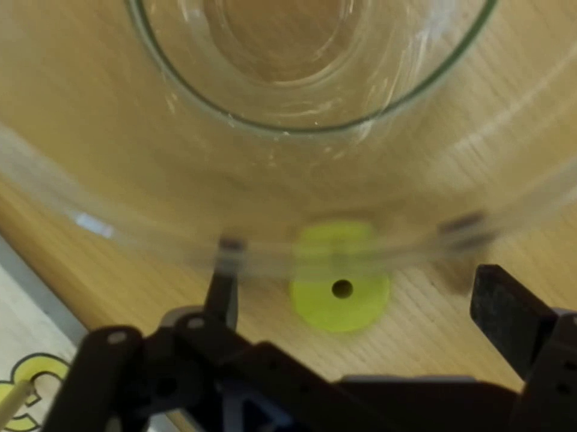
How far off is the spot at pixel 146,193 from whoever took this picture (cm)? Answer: 15 cm.
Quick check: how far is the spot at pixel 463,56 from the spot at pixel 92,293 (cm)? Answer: 16 cm.
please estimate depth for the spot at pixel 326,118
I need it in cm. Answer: 15 cm.
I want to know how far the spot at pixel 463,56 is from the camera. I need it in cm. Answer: 15 cm.
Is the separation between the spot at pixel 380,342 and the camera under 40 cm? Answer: Yep.
